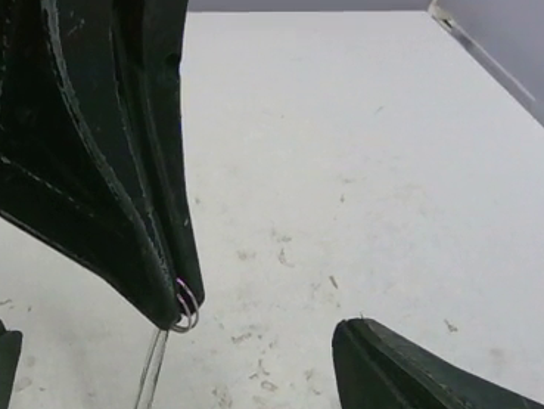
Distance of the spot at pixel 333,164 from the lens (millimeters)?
602 mm

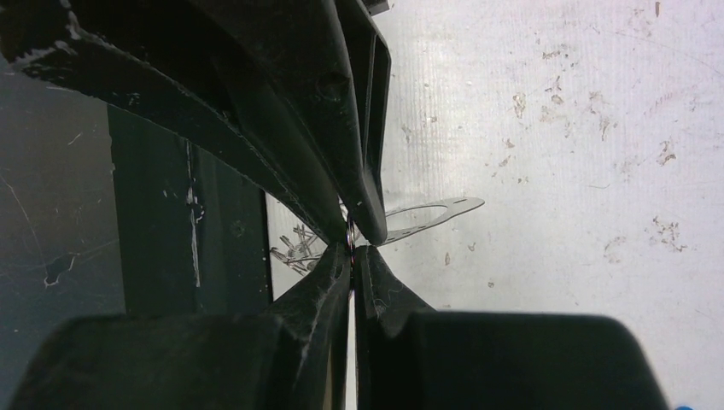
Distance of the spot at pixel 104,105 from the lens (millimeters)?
330 mm

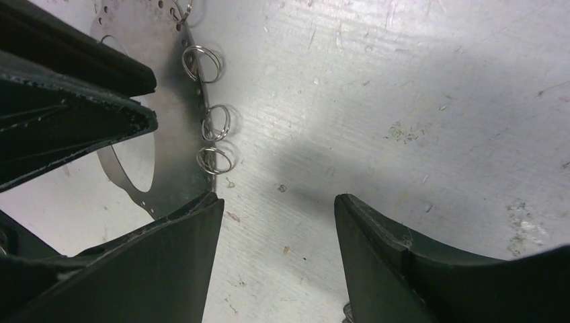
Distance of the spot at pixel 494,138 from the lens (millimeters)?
131 mm

